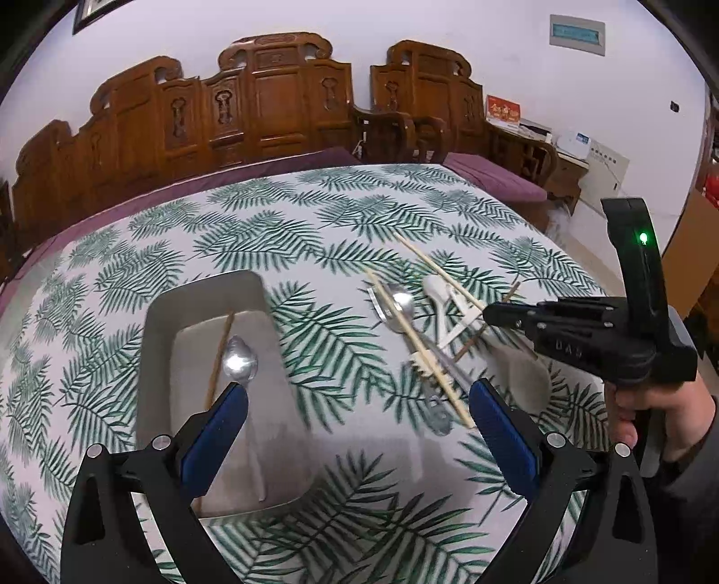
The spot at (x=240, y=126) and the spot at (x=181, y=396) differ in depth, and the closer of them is the spot at (x=181, y=396).
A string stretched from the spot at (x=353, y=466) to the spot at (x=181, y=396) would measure sixteen centimetres.
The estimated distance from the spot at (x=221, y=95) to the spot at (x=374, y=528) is one hundred forty-four centimetres.
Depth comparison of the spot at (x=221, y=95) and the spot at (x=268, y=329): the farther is the spot at (x=221, y=95).
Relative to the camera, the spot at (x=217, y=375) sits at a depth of twenty-three centimetres.
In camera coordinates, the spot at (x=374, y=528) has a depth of fifteen centimetres.
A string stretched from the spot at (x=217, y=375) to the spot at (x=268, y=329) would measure seven centimetres.
